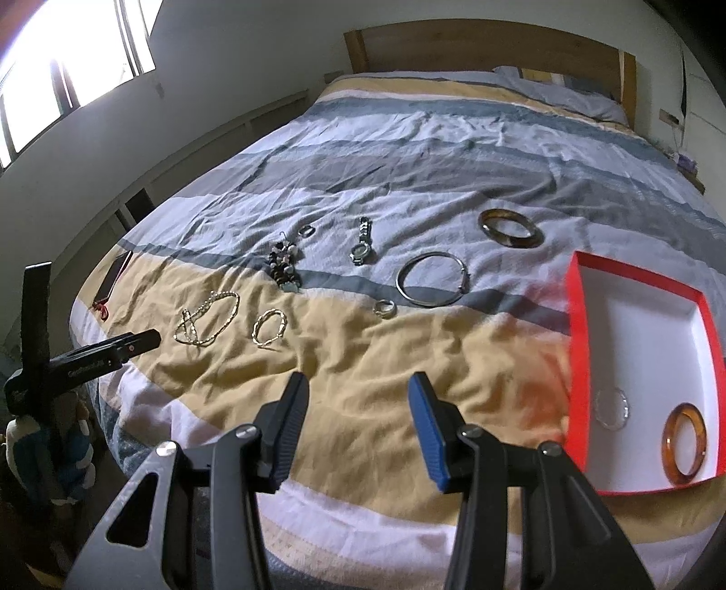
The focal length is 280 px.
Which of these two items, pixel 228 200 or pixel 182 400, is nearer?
pixel 182 400

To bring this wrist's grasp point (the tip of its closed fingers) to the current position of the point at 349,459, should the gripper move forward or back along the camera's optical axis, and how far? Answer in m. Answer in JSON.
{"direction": "forward", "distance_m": 0.028}

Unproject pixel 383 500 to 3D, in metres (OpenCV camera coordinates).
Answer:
(0.015, 0.121, 0.142)

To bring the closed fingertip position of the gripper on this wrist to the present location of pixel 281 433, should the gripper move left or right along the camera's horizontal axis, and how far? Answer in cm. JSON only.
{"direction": "left", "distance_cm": 2.6}

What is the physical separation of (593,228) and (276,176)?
58.2 cm

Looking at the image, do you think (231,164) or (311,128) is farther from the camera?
(311,128)

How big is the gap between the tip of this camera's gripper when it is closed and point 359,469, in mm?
70

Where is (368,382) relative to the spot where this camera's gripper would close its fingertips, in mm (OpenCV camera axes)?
(6, 19, 68)

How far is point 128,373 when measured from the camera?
10.40 inches

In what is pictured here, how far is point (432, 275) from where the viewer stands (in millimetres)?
262

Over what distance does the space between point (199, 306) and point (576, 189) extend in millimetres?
585

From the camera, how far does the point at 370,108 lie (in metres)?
0.901

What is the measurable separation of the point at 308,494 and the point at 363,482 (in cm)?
3.7

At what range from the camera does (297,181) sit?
18.60 inches

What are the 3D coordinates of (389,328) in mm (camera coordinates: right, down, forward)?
(25, 19, 231)

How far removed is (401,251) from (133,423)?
13.97 inches

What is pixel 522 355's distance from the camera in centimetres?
18.3

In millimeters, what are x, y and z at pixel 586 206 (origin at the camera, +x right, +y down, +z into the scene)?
(339, -147, 291)

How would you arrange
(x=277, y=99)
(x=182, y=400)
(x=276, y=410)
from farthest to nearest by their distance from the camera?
(x=277, y=99)
(x=182, y=400)
(x=276, y=410)

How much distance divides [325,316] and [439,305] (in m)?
0.102

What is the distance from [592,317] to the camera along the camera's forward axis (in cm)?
19.2

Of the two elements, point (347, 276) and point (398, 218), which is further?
point (398, 218)

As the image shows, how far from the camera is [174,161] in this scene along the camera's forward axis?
1048 mm

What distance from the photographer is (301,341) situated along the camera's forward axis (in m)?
0.236

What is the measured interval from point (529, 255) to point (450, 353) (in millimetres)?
152

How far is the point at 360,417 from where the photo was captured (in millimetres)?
173

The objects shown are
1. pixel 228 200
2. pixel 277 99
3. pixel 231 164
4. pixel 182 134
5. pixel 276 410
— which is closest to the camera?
pixel 276 410
